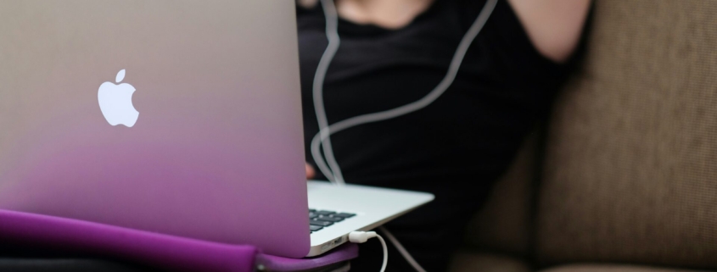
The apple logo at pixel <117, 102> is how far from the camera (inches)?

26.5 in

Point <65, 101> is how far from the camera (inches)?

27.9 in

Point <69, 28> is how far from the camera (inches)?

27.3 in

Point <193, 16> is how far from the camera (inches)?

25.0 in

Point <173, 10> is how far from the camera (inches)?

25.2 in

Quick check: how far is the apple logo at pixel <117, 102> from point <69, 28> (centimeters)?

9.2 cm

